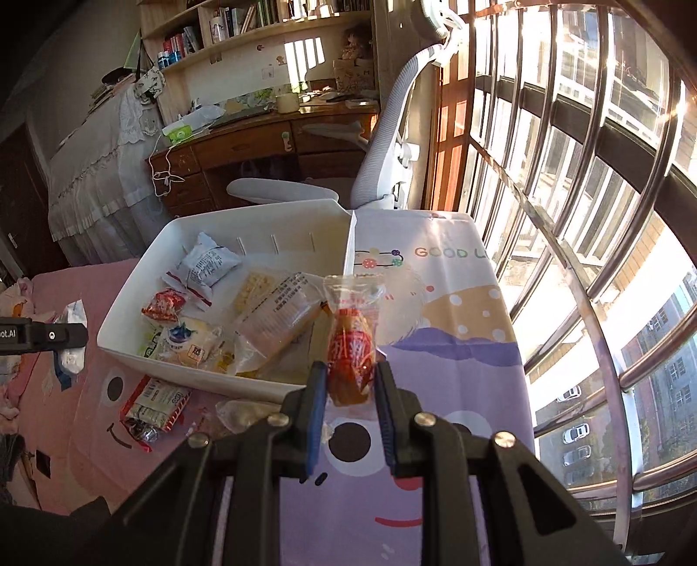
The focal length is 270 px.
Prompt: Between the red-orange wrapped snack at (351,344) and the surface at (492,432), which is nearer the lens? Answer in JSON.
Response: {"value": "red-orange wrapped snack at (351,344)"}

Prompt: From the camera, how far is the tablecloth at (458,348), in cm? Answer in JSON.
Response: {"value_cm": 27.9}

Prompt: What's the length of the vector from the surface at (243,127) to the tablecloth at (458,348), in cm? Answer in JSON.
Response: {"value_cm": 112.1}

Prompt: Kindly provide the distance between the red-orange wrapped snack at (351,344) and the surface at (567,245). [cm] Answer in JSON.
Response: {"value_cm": 35.5}

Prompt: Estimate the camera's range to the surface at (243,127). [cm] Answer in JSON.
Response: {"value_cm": 87.0}

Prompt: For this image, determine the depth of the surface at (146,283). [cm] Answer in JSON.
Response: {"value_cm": 31.7}

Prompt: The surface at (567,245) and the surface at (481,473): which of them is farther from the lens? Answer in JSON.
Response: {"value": "surface at (567,245)"}

